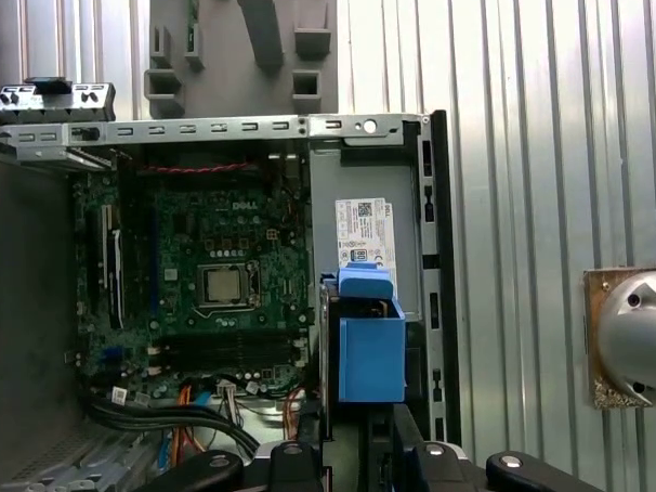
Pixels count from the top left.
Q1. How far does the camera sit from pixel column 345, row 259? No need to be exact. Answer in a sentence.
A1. The distance from the camera to pixel column 345, row 259 is 320 mm.

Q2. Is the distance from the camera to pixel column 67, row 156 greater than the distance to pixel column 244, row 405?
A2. No

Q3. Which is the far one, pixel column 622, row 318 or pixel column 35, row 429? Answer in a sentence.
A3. Comparing how far pixel column 622, row 318 and pixel column 35, row 429 are from the camera, the farther is pixel column 622, row 318.

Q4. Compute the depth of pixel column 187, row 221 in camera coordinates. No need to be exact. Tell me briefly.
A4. The camera depth at pixel column 187, row 221 is 455 mm.

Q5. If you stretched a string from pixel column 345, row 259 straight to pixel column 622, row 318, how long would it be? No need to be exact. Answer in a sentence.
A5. The Euclidean distance from pixel column 345, row 259 to pixel column 622, row 318 measures 331 mm.

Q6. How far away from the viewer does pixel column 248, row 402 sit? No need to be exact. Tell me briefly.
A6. The depth of pixel column 248, row 402 is 444 mm.

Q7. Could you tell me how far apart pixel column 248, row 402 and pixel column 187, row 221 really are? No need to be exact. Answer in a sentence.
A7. The actual distance between pixel column 248, row 402 and pixel column 187, row 221 is close to 200 mm.

